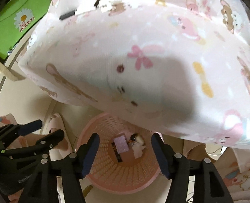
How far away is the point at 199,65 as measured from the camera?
0.239 ft

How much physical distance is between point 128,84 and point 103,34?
0.077m

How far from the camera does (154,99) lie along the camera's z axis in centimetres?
7.1

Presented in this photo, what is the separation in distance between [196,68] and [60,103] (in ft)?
2.245

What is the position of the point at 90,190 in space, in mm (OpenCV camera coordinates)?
(-171, 422, 349)

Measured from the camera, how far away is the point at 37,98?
1.387 feet

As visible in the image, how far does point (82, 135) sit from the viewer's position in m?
0.271

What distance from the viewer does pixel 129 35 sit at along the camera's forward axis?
3.78 inches

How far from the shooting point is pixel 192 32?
0.092 m

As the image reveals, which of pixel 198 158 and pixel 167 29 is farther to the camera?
pixel 198 158

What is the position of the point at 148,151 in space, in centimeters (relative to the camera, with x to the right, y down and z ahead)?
(9.8, 20.6, 38.9)

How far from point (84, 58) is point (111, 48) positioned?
1.08 inches

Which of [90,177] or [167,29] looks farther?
[90,177]

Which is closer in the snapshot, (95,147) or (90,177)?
(95,147)

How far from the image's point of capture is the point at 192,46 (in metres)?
0.082

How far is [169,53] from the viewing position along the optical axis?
0.080 metres

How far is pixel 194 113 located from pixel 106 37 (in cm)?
11.1

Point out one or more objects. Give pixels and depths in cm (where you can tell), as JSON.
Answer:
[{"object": "pink cartoon-print cloth", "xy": [142, 60], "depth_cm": 8.0}, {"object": "dark wrapper", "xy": [117, 154], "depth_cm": 42.1}, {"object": "green daisy-print bag", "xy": [14, 26]}, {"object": "lilac box", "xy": [121, 143], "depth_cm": 43.7}, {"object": "pink perforated trash basket", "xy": [126, 180], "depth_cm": 26.7}]
